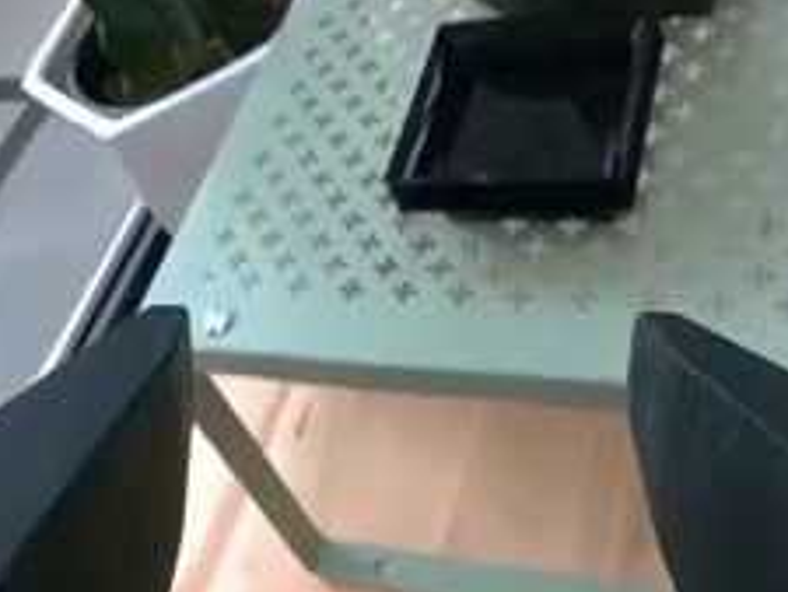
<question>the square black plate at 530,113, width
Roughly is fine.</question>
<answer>approx. 6 cm</answer>
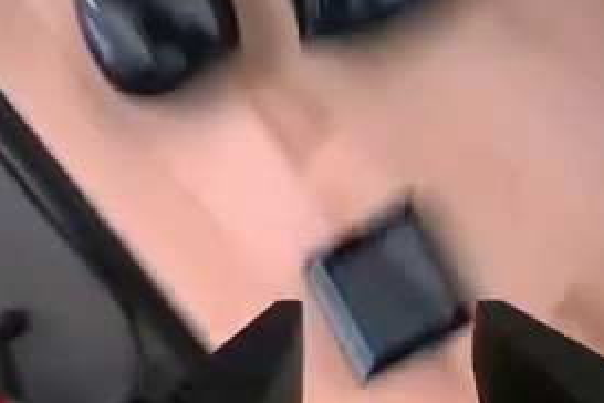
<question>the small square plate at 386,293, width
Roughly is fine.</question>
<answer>approx. 6 cm</answer>
